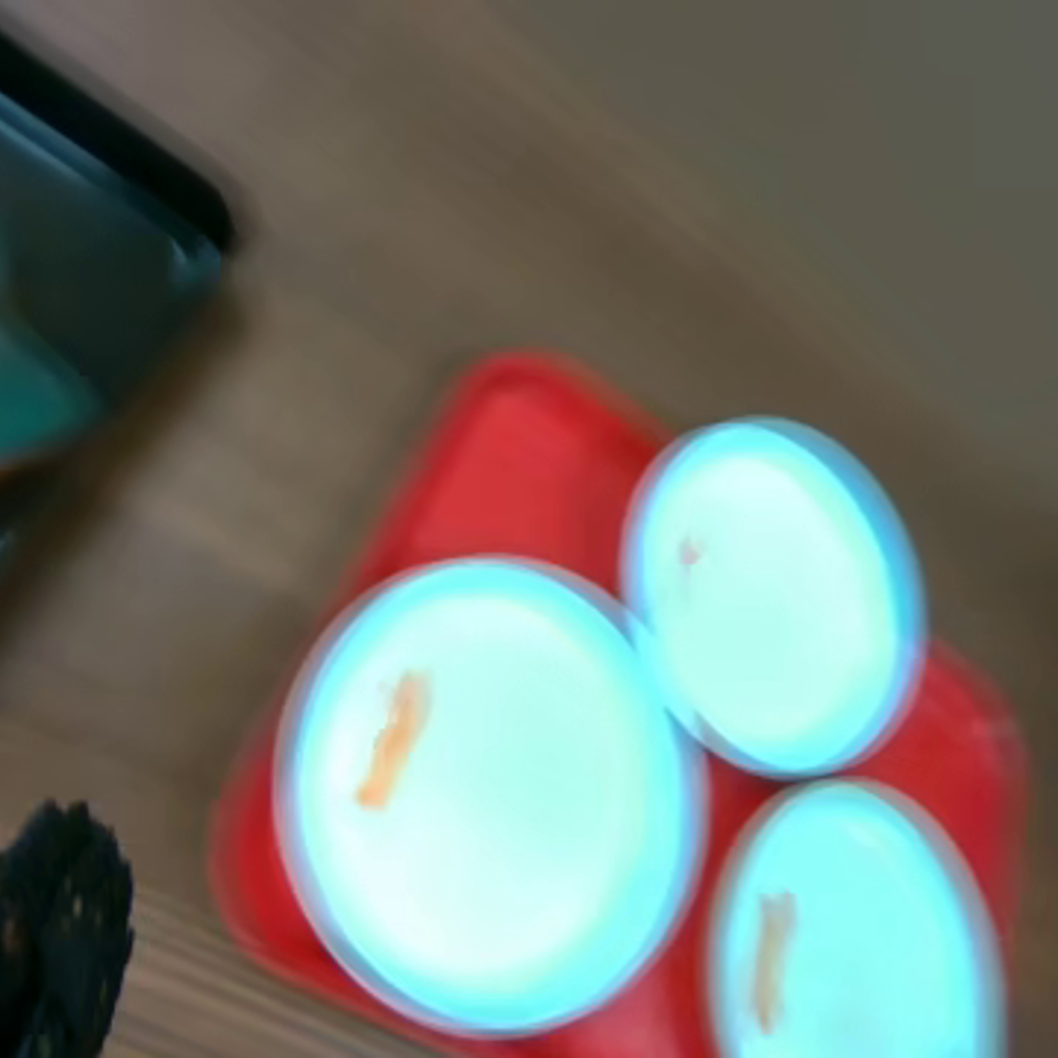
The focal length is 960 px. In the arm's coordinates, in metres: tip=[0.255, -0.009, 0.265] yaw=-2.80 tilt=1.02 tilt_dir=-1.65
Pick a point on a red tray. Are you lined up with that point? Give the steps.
Red tray: at (542, 451)
Going straight down, the gripper lands at: (107, 937)
Offset right in the image ≈ 0.153 m
Offset up in the image ≈ 0.229 m
Image right, in the arm's axes = (cos(yaw), sin(yaw)) = (cos(-2.80), sin(-2.80)) = (-0.942, -0.335)
Image up, in the arm's axes = (-sin(yaw), cos(yaw)) = (0.335, -0.942)
Move = offset right × image right + offset up × image up = 0.153 × (-0.942, -0.335) + 0.229 × (0.335, -0.942) = (-0.067, -0.267) m
Target = tip + move = (0.255, -0.009) + (-0.067, -0.267) = (0.188, -0.276) m
Distance to move = √((-0.067)² + (-0.267)²) = 0.275 m
Lined up (within 0.02 m)? 0.275 ≥ 0.02, so no
